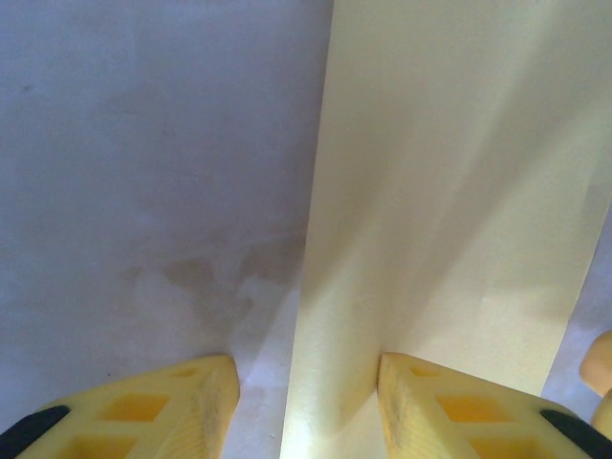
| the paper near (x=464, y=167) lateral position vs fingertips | Right: 4 cm |
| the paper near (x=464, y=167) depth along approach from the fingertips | 2 cm |
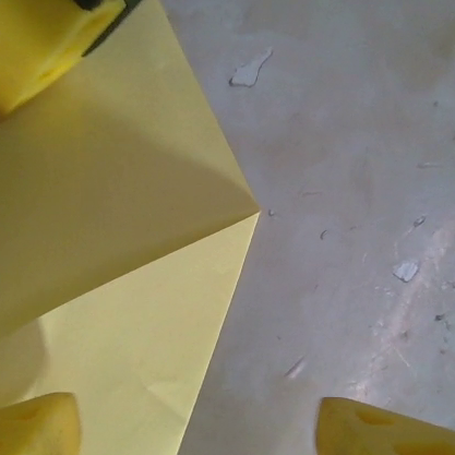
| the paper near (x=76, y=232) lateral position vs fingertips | Left: 4 cm |
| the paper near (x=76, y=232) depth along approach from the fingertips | 5 cm |
